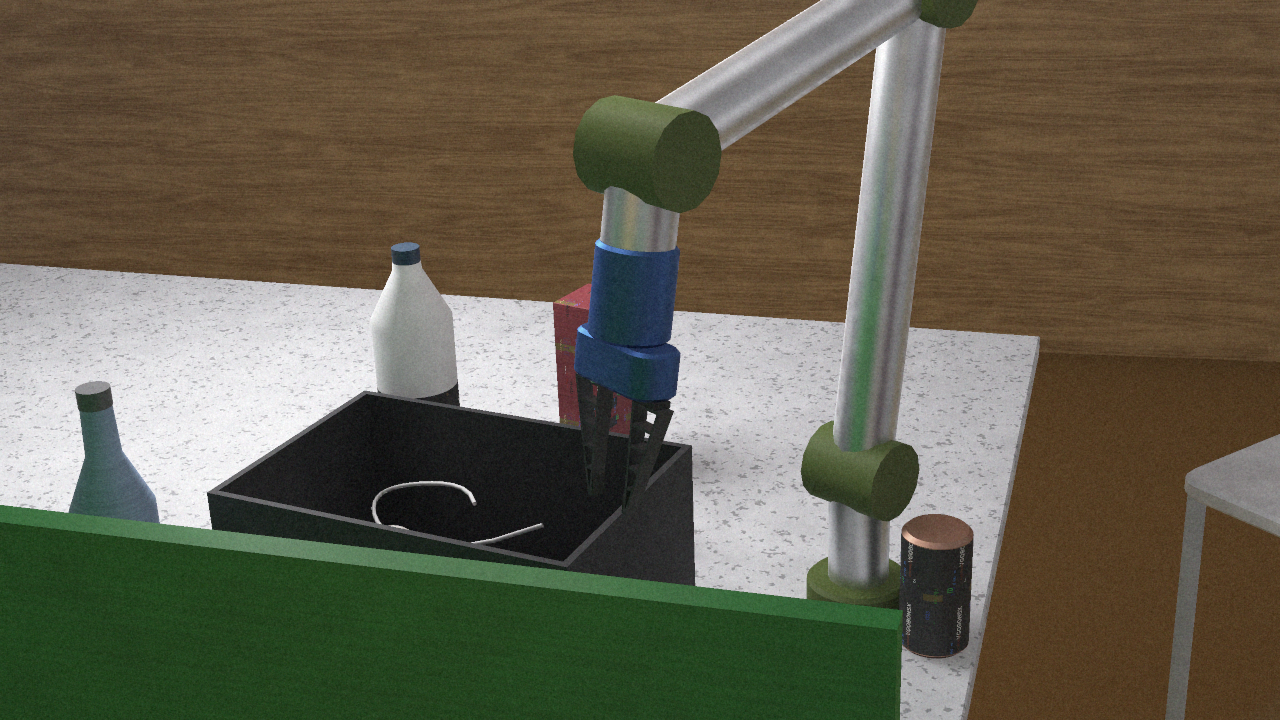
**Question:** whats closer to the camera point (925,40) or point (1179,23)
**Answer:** Point (925,40).

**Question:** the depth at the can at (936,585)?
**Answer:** 1.53 meters.

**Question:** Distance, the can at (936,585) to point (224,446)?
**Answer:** 0.95 meters.

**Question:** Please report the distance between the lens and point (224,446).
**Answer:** 2.07 meters.

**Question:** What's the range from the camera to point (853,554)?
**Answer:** 1.61 meters.

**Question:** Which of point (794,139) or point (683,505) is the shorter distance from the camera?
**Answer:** Point (683,505).

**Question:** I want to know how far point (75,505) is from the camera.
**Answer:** 1.48 meters.

